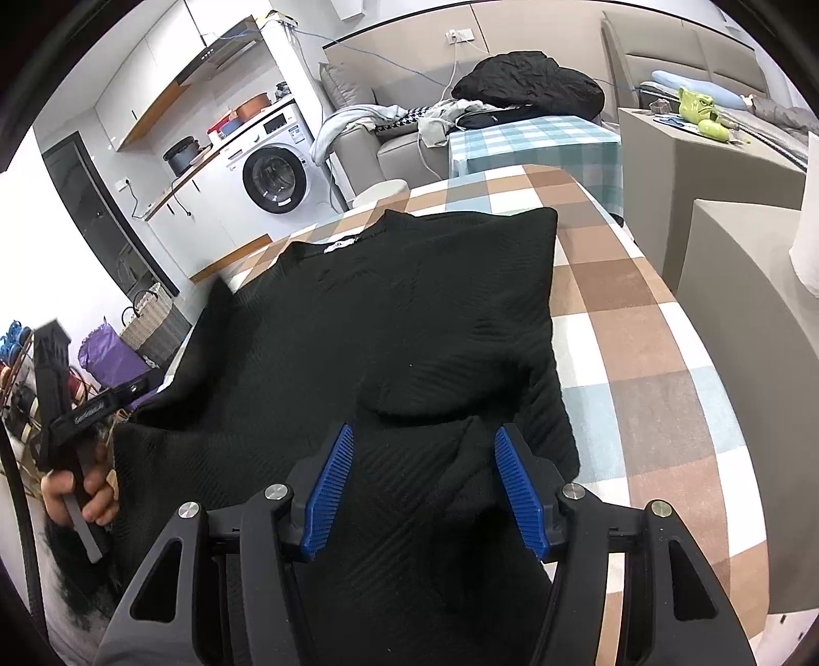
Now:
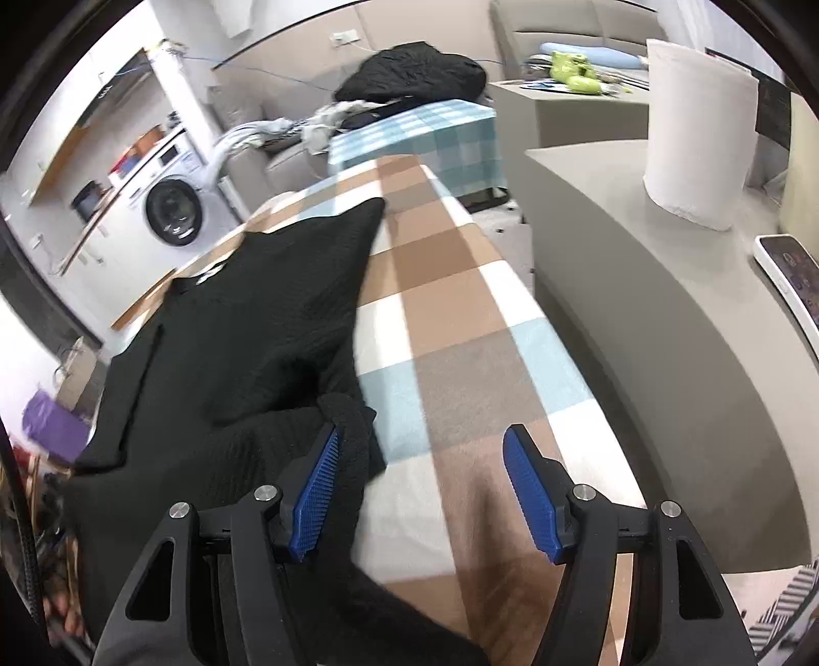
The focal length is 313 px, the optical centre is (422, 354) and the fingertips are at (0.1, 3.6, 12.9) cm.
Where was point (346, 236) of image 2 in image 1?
[528, 241]
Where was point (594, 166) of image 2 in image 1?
[758, 232]
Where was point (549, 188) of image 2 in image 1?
[718, 245]
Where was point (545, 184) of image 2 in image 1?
[715, 240]
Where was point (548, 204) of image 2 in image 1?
[712, 257]
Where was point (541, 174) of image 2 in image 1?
[713, 230]
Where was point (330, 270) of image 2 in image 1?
[523, 273]
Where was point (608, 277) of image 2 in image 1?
[759, 340]
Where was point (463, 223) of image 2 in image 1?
[636, 255]
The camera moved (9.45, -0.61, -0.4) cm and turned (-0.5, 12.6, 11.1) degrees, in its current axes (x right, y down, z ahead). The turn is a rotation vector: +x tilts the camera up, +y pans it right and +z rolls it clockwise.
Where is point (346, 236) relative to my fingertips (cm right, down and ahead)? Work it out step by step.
In image 1: (528, 241)
Lens distortion: too large to triangulate
Depth by eye ≈ 32.0 cm
Right of the camera ≈ -8.4 cm
Down from the camera ≈ -13.0 cm
Offset = (right, down, depth) - fingertips = (-8.4, -13.0, 32.0) - (0.1, 3.6, 12.9) = (-8.5, -16.6, 19.1) cm
Would the fingertips close on that exact spot? no
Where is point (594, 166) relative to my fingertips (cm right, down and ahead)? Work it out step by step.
In image 1: (758, 232)
Lens distortion: too large to triangulate
Depth by eye ≈ 21.1 cm
Right of the camera ≈ 15.3 cm
Down from the camera ≈ -16.8 cm
Offset = (right, down, depth) - fingertips = (15.3, -16.8, 21.1) - (0.1, 3.6, 12.9) = (15.2, -20.4, 8.2) cm
Would the fingertips close on that exact spot? no
